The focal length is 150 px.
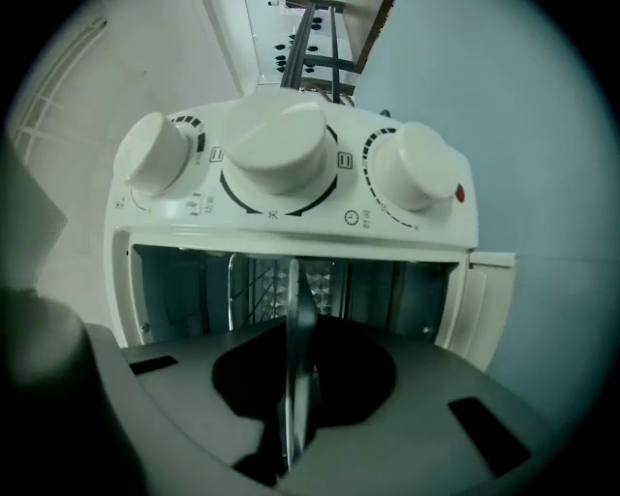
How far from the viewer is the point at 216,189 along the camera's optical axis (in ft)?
0.20

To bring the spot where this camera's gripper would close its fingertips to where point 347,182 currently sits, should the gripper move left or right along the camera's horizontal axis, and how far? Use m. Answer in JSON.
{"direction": "right", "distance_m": 0.021}

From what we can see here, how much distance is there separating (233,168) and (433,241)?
0.343 ft

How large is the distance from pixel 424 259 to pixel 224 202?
4.16 inches

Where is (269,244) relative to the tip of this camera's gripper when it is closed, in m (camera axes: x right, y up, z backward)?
(-0.014, 0.054, 0.035)

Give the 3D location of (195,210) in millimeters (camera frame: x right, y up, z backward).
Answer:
(-47, 14, -50)

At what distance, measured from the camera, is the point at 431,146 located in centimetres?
4.7

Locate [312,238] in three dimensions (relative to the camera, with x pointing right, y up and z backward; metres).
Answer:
(0.000, 0.003, -0.063)

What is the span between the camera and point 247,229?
63 mm

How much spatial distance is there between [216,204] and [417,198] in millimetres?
89

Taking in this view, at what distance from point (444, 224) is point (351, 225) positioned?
0.06 m

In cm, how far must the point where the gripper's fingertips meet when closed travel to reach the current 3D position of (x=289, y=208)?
8.5

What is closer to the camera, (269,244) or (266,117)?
(266,117)

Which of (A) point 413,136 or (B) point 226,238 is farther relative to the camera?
(B) point 226,238

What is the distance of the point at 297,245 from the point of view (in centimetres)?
7.2

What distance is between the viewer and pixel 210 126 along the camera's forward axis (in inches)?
1.88

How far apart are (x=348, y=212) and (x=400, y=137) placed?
0.115ft

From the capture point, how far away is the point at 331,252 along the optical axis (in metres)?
0.06

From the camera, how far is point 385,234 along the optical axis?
0.06m

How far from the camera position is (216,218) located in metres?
0.06

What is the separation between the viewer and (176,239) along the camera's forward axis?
0.05 meters

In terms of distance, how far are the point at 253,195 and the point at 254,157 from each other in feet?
0.04

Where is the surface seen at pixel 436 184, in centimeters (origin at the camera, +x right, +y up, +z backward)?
(4.6, 2.3, -4.2)
